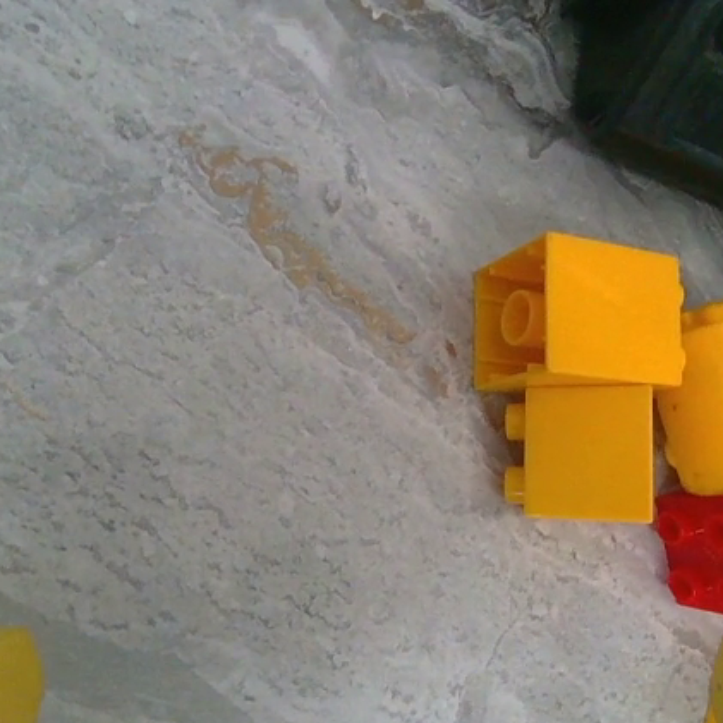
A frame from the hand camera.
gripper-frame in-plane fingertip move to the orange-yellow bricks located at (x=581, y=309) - right by 0.045 meters, then up by 0.028 meters
